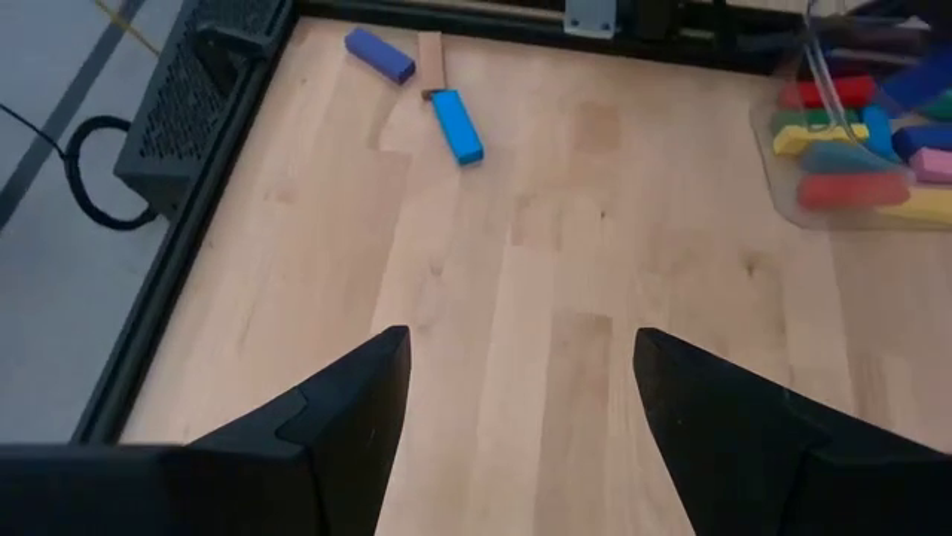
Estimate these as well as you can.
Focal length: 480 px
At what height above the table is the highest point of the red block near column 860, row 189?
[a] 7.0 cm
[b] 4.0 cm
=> b
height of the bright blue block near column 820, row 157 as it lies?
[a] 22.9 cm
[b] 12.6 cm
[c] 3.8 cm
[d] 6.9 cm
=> c
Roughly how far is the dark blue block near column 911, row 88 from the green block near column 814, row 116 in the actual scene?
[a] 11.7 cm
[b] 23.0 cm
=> a
